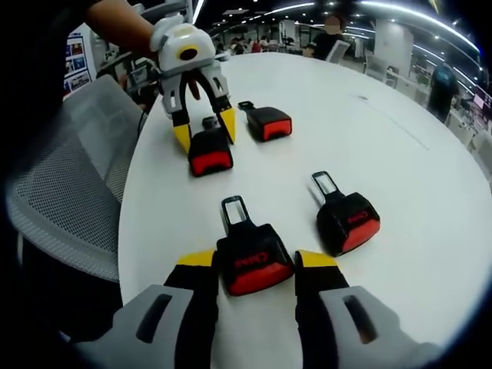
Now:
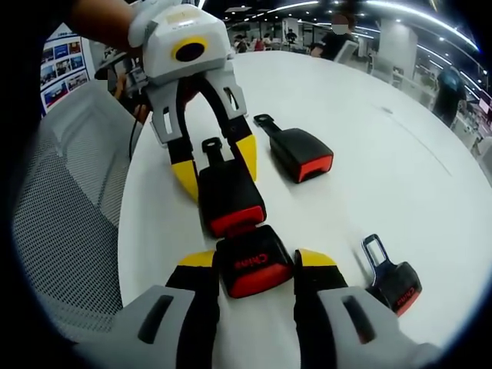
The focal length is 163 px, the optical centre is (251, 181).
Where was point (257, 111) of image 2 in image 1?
[241, 99]
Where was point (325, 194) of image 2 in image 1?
[285, 149]
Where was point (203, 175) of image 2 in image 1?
[196, 136]
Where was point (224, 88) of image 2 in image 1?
[213, 78]
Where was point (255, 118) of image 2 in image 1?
[239, 104]
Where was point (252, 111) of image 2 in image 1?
[238, 100]
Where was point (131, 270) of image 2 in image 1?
[132, 208]
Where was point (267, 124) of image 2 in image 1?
[248, 108]
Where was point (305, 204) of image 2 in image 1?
[268, 154]
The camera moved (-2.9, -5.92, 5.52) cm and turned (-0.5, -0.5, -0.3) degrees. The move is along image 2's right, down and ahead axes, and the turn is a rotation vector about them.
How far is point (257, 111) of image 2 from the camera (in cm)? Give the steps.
Match in image 1: (241, 99)
Lens distortion: too large to triangulate
Depth ≈ 29.5 cm
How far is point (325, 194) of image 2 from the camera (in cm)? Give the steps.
Match in image 1: (285, 149)
Lens distortion: too large to triangulate
Depth ≈ 15.7 cm
